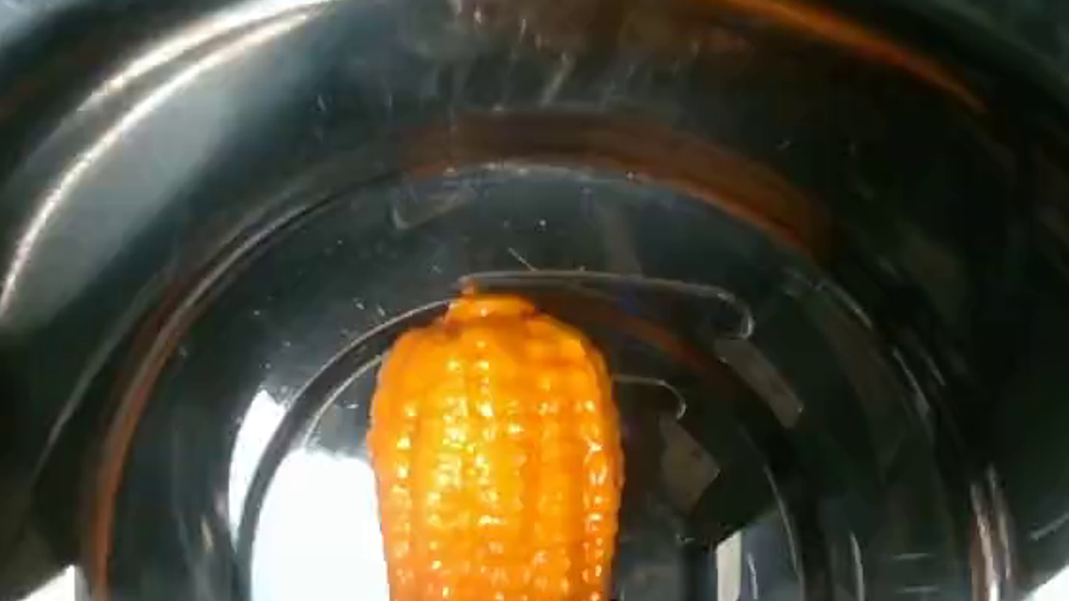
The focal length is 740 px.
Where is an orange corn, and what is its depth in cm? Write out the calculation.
Pixel: (497, 451)
Endpoints: (388, 561), (609, 561)
Size in pixels = 609 - 388 = 221 px
True size ≈ 3.5 cm
Depth = focal length × true size / size in pixels = 740 × 3.5 / 221 = 11.7 cm
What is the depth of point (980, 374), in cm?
14.3
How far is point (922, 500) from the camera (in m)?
0.16
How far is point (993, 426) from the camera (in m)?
0.15
